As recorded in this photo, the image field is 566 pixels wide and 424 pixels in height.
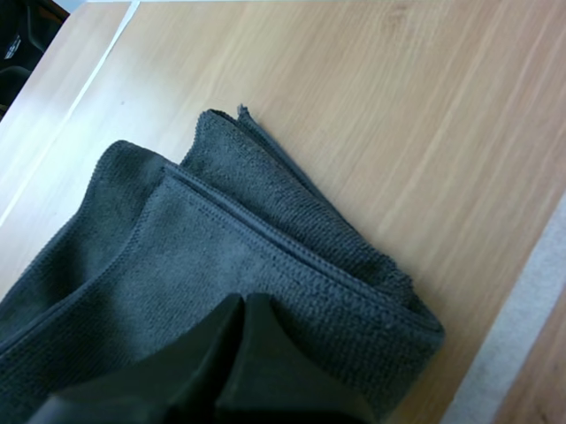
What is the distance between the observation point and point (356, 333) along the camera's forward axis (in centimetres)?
10.9

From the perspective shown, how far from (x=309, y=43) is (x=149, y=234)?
14.7cm

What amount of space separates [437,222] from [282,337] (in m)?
0.084

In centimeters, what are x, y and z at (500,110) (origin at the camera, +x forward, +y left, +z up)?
(13.6, -8.5, 4.2)

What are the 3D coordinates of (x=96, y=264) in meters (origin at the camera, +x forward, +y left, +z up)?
(0.192, 0.107, -0.028)

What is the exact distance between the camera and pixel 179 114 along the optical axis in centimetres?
26.1

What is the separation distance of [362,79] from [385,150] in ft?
0.152

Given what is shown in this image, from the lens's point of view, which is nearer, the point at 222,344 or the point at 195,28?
the point at 222,344

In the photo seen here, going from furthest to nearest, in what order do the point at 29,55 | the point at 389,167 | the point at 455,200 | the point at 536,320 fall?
the point at 29,55 → the point at 389,167 → the point at 455,200 → the point at 536,320

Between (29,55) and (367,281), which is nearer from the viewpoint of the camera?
(367,281)

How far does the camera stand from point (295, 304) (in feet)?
0.388

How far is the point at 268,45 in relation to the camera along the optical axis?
0.757 feet

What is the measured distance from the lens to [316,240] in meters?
0.137

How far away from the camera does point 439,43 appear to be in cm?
16.1

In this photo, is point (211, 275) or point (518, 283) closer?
point (518, 283)

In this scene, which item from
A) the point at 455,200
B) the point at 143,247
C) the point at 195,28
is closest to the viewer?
the point at 455,200

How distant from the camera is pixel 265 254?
137mm

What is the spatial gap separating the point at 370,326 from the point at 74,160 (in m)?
0.340

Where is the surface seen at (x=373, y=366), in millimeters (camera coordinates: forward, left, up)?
(107, -27, -48)

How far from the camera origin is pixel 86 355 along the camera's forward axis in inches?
6.26

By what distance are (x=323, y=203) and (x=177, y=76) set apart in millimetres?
195

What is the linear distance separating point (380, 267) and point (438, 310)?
26 millimetres

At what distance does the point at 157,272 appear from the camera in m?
0.172
